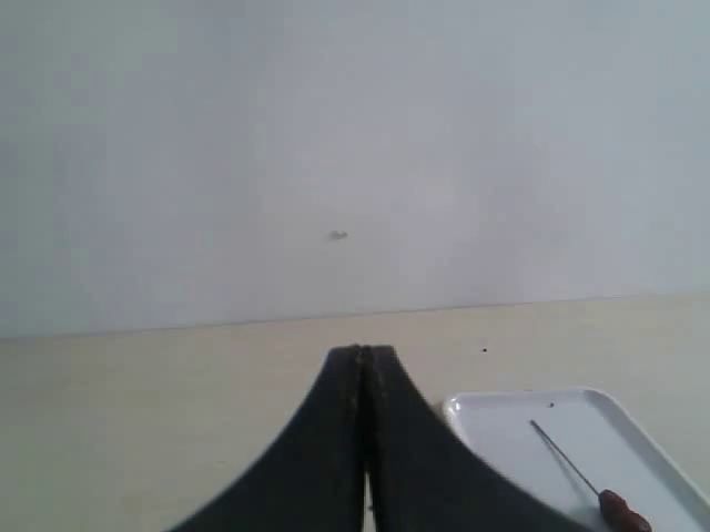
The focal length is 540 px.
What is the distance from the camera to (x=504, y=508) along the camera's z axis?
0.200 feet

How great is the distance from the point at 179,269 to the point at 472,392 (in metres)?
0.377

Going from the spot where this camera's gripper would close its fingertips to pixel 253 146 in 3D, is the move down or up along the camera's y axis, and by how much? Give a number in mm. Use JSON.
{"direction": "up", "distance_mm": 141}

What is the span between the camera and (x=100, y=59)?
566mm

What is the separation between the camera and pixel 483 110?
668 millimetres

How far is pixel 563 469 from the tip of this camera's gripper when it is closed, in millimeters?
467

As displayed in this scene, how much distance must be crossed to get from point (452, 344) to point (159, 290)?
376mm

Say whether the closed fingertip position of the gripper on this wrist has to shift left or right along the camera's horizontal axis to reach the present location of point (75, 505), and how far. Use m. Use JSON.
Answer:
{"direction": "left", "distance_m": 0.225}

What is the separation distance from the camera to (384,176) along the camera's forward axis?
26.78 inches

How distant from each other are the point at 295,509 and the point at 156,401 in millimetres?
560

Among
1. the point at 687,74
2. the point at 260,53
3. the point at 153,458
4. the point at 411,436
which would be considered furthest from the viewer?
the point at 687,74

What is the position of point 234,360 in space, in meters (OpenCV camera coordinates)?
(-0.139, 0.141, 0.643)

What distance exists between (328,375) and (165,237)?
0.599 metres

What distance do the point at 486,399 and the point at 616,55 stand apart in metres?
0.441

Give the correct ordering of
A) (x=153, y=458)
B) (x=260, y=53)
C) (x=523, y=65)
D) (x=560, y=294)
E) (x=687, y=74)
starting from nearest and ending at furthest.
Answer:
(x=153, y=458) < (x=260, y=53) < (x=523, y=65) < (x=687, y=74) < (x=560, y=294)

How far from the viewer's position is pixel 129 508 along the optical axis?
447 mm

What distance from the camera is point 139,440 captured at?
20.36 inches

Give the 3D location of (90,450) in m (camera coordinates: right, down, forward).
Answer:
(-0.239, 0.191, 0.502)

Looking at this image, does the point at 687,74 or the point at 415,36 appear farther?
the point at 687,74

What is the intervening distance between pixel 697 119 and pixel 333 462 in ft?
2.713

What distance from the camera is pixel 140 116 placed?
596 millimetres

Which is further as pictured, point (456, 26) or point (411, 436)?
point (456, 26)

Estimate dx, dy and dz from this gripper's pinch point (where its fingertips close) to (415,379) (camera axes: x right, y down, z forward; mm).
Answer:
(70, 127, 507)

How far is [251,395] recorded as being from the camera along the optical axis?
58.6cm

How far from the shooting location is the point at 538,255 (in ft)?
2.564

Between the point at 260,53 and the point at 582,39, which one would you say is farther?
the point at 582,39

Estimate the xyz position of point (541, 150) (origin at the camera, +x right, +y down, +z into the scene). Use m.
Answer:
(0.244, -0.118, 0.708)
